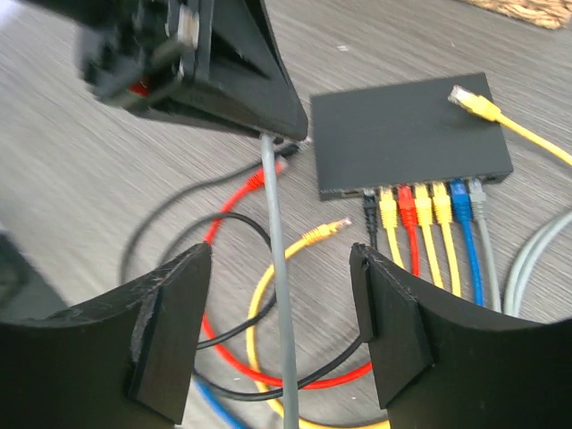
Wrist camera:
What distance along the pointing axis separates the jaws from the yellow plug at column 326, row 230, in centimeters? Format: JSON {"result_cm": 9.7}
